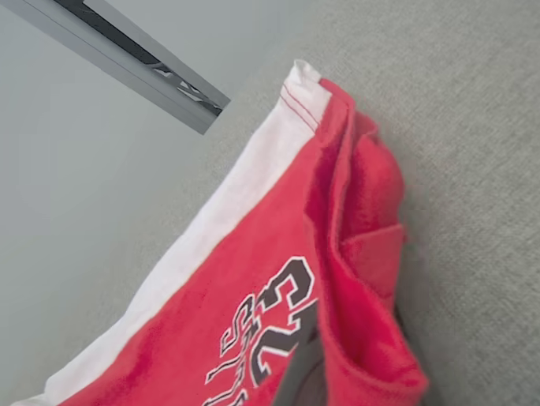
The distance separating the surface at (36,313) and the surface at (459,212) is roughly 788 millimeters.
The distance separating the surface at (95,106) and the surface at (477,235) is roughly 565 millimeters.
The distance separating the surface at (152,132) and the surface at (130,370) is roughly 459 millimeters.
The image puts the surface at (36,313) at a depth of 726 millimeters.
